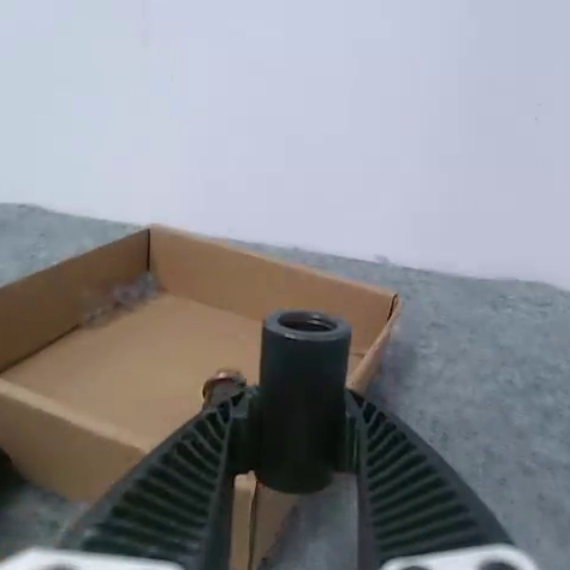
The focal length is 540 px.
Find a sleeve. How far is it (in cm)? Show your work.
Location: (303, 391)
Edges: (293, 492), (307, 310)
Apparent size = sqrt((307 - 293)^2 + (492 - 310)^2) = 183 px
Physical size: about 4.0 cm
Distance from the camera = focal length * physical size / apparent size = 540 * 4.0 / 183 = 11.8 cm
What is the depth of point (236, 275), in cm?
33.7
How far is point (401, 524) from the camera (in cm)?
8.5
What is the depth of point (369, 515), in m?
0.09
